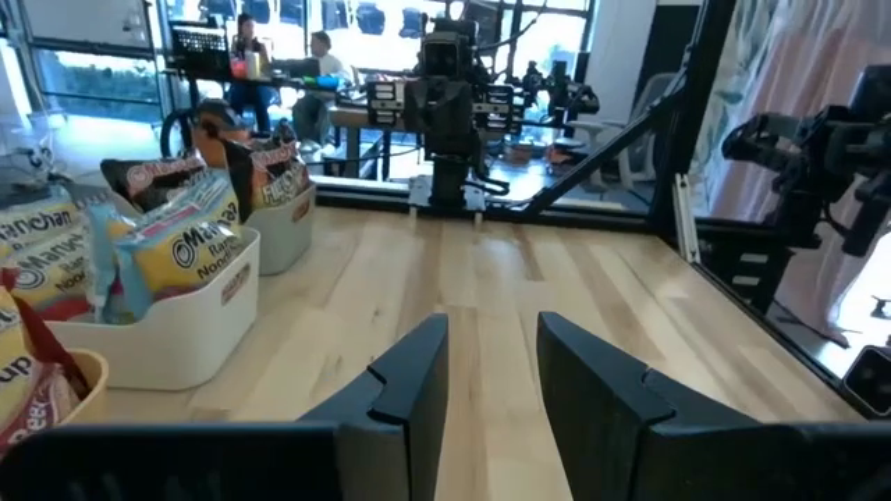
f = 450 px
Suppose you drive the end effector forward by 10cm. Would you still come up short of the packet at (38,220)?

Yes

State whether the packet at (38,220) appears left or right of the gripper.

left

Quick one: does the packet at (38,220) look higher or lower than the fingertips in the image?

Higher

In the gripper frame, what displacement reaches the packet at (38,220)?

Left 35.3cm, then down 4.5cm, then forward 26.1cm

